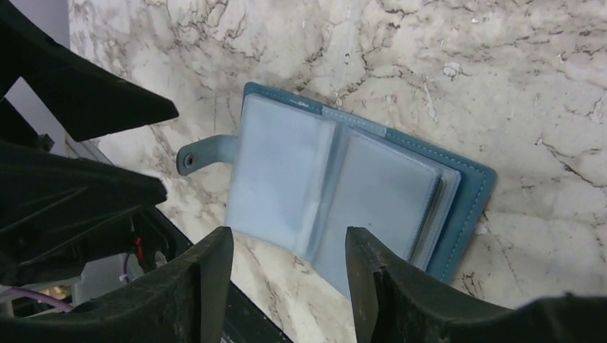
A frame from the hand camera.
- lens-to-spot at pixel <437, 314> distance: 5.8 centimetres.
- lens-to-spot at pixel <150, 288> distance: 8.5 centimetres.
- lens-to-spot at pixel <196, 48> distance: 31.7 centimetres.
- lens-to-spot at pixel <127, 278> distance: 51.8 centimetres.
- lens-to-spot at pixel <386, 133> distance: 19.5 centimetres.
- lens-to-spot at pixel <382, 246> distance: 11.6 centimetres.
